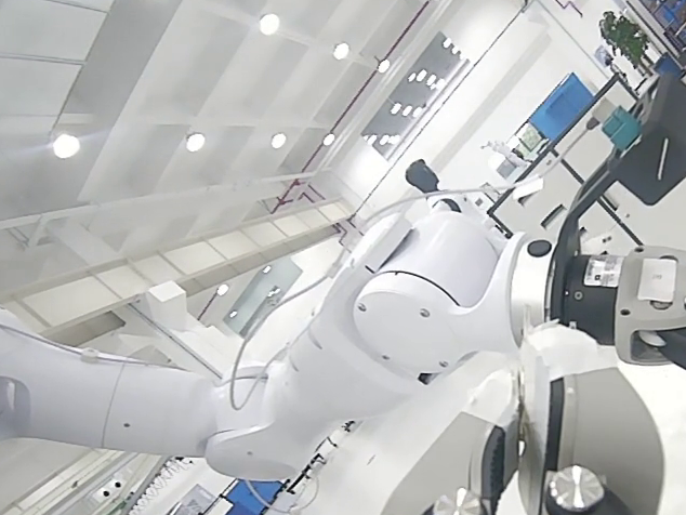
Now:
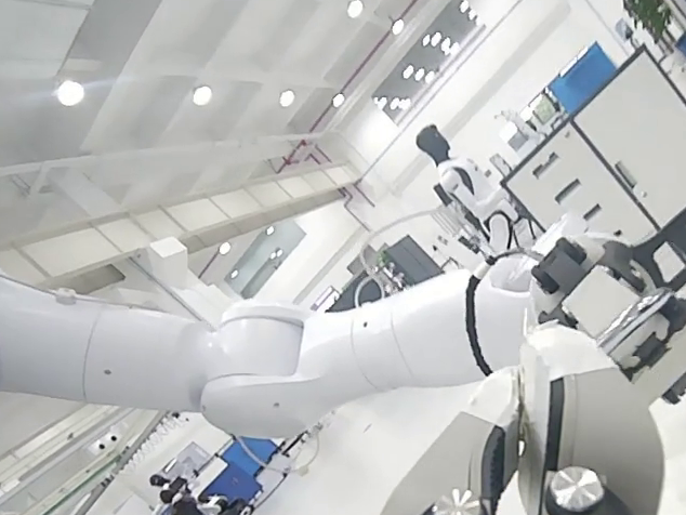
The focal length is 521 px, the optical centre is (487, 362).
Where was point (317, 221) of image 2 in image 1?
[313, 257]
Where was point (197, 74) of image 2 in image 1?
[190, 121]
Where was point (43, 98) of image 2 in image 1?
[40, 152]
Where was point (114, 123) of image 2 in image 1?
[109, 173]
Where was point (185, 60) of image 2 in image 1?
[177, 108]
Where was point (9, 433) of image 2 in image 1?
[14, 481]
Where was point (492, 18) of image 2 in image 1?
[475, 53]
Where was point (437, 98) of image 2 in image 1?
[425, 133]
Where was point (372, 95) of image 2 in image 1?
[362, 133]
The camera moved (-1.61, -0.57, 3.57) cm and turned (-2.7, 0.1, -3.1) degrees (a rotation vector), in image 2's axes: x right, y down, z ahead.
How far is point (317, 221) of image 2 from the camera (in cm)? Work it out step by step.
Same point in image 1: (313, 257)
Lens distortion: small
With the camera's turn undone = (313, 257) rotated by (2.7, -0.1, 3.1) degrees = (317, 222)
Parallax in y = 222 − 221 = 1 px, too small to triangulate
Depth ≈ 564.8 cm
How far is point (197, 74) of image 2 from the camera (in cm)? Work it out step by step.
Same point in image 1: (190, 121)
Lens distortion: too large to triangulate
Depth ≈ 403.4 cm
